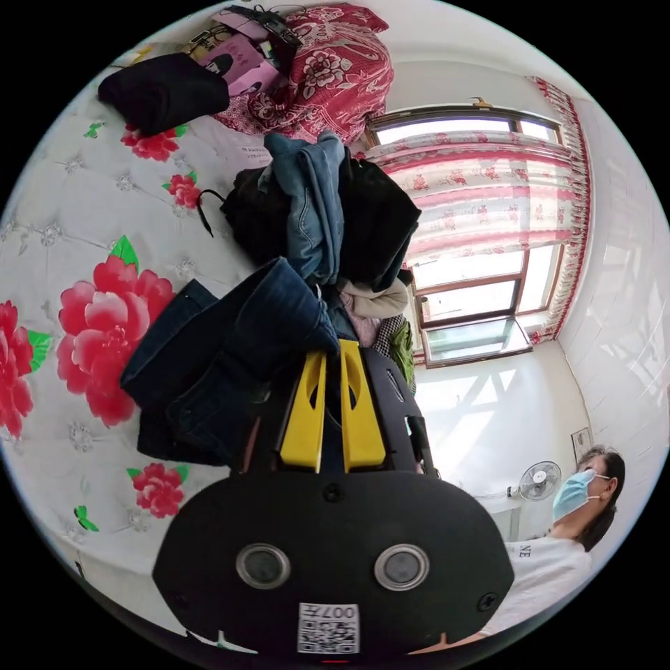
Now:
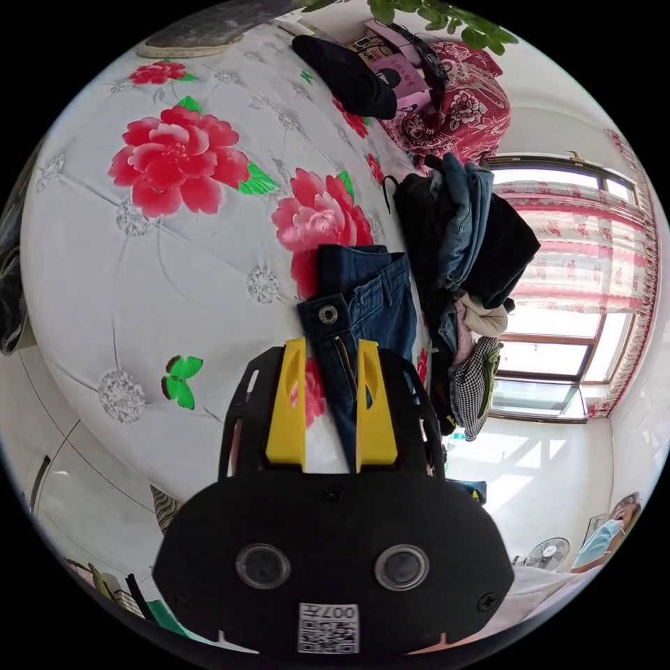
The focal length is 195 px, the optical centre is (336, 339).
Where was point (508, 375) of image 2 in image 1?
[438, 324]
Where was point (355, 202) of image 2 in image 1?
[141, 268]
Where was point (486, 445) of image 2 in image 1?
[437, 394]
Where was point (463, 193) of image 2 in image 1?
[291, 181]
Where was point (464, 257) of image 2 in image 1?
[323, 251]
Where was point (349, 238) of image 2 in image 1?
[138, 325]
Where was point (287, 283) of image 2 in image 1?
[94, 422]
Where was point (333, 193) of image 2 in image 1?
[106, 285]
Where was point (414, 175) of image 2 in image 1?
[245, 171]
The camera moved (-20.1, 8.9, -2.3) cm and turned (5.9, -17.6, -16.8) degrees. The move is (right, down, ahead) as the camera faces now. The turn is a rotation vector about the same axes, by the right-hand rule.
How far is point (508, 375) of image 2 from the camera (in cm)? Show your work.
In image 1: (438, 324)
Lens distortion: too large to triangulate
Estimated depth: about 210.8 cm
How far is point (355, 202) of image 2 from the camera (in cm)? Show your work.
In image 1: (141, 268)
Lens distortion: too large to triangulate
Estimated depth: about 28.2 cm
